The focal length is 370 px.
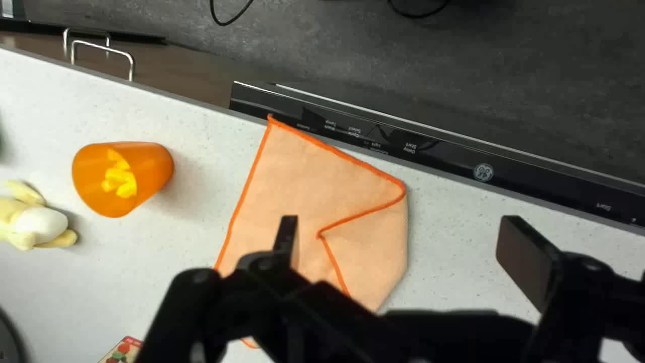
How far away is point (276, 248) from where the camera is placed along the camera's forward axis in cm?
12.8

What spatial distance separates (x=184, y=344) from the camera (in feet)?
0.274

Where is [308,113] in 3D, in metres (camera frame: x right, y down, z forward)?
(-0.020, -0.086, 0.457)

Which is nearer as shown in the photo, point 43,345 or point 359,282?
point 359,282

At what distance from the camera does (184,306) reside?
0.315ft

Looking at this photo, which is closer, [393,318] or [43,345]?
[393,318]

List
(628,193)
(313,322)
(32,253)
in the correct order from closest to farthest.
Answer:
(313,322) → (628,193) → (32,253)

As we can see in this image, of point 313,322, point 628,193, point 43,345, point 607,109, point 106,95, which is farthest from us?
point 607,109

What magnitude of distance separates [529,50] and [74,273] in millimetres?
1130

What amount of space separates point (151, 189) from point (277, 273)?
1.099ft

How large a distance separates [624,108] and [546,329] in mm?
1188

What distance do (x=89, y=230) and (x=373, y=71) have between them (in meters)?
0.860

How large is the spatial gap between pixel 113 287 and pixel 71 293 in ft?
0.264

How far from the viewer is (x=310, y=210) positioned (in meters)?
0.411

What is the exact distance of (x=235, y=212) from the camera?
1.436ft

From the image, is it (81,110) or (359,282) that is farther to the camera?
(81,110)

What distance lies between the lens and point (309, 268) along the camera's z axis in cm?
42.5

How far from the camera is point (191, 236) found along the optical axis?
18.41 inches

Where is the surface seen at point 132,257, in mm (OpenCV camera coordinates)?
(-260, 102, 502)

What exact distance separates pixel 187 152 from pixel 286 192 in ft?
0.422

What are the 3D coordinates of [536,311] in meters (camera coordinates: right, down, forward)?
(0.222, 0.135, 0.386)

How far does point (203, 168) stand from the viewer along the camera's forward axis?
0.434 m

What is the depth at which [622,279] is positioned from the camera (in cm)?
11.6
